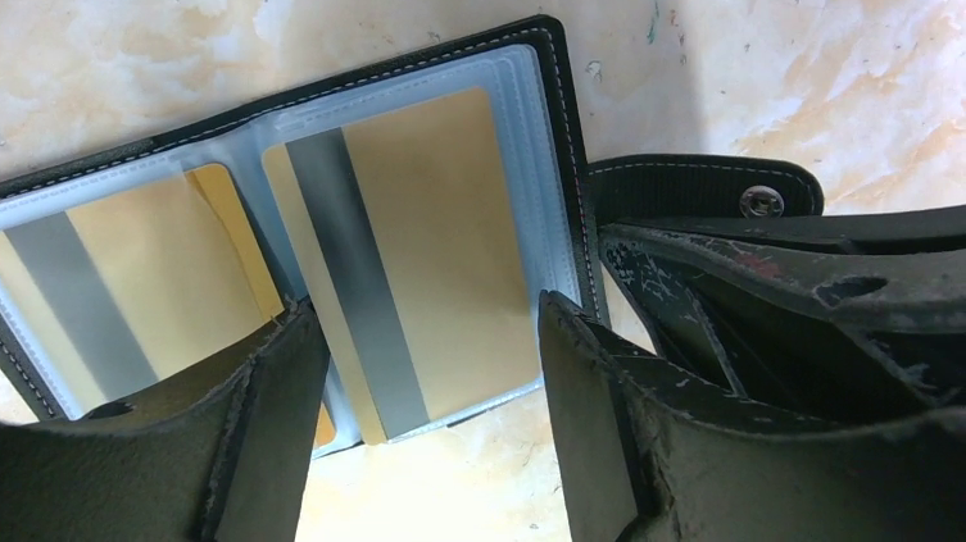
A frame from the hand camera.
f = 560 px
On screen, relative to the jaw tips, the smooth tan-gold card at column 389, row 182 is higher.
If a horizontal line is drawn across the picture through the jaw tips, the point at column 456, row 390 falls below it.
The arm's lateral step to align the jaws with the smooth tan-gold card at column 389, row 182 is 1 centimeter left.
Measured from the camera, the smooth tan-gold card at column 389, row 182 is 13 centimeters away.
